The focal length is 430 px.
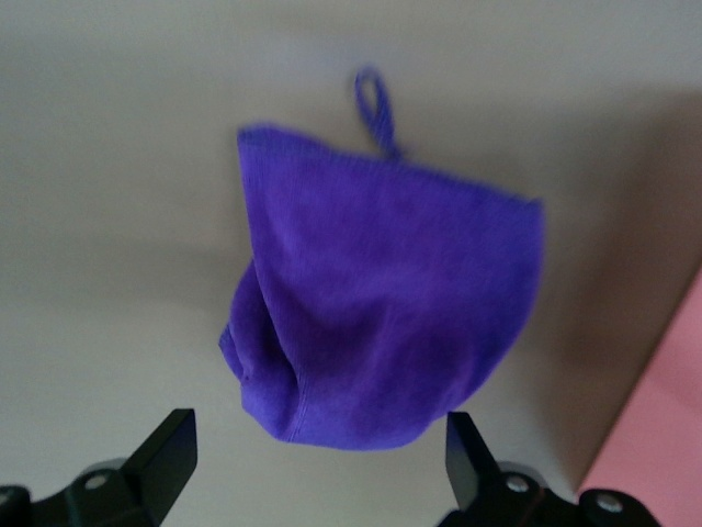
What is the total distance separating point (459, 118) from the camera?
194 millimetres

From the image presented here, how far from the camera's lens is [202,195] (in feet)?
0.707

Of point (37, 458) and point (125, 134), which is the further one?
point (37, 458)

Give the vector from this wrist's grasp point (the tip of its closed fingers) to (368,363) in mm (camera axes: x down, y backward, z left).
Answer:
(-11, -45, -18)

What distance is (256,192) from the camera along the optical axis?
197mm

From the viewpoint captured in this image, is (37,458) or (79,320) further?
(37,458)

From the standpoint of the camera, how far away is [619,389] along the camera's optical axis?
267mm

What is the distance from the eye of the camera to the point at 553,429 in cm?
28.6

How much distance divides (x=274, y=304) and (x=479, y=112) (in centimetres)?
13.0

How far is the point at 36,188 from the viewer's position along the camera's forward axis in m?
0.217

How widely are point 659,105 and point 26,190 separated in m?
0.309

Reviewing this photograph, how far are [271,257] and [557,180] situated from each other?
0.143m

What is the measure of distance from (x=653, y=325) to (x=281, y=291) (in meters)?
0.214

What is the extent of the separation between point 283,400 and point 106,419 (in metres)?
0.175

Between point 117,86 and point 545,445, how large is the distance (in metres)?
0.333

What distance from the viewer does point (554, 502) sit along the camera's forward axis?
0.104m

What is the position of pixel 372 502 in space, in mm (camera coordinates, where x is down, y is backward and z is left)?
(185, -329, -15)

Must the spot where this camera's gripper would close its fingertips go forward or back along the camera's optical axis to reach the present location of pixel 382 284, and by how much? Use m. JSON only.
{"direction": "forward", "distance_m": 0.046}

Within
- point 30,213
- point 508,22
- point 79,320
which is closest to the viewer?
point 508,22

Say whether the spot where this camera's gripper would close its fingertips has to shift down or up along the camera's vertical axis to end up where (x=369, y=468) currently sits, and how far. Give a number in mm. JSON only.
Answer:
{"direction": "down", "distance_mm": 89}

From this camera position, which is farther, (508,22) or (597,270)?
(597,270)

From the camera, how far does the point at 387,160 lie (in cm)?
20.2

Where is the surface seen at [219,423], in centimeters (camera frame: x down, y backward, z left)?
(10.9, -29.3, 9.3)

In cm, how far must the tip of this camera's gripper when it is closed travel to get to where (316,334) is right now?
4.8

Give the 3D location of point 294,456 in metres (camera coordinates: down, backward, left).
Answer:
(0.138, -0.306, 0.043)

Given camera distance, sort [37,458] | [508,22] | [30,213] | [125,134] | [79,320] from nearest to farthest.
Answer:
[508,22] < [125,134] < [30,213] < [79,320] < [37,458]

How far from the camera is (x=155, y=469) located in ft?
0.387
